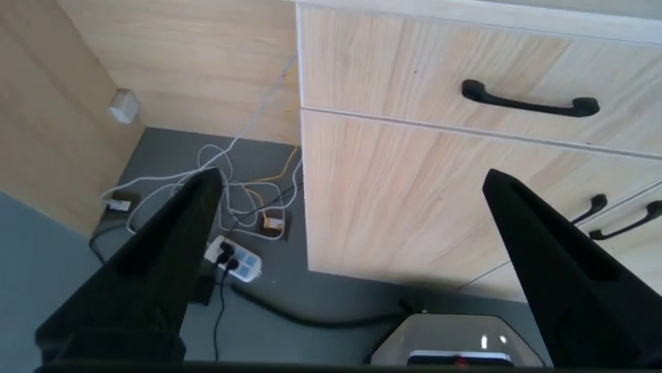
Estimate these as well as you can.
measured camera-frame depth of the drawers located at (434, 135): 40.1 cm
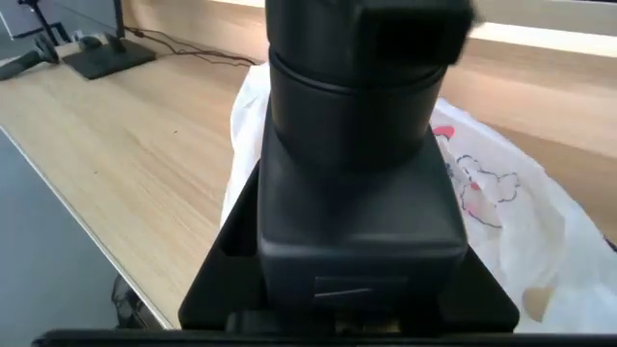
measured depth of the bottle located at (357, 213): 6.5 cm
